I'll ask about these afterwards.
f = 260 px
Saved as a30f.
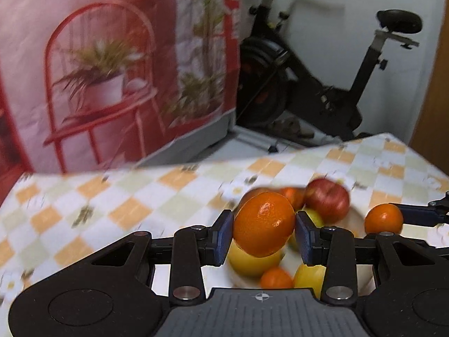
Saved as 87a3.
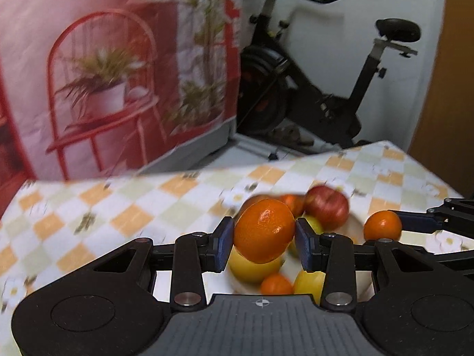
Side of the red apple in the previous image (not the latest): right.
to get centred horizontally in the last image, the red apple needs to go left.
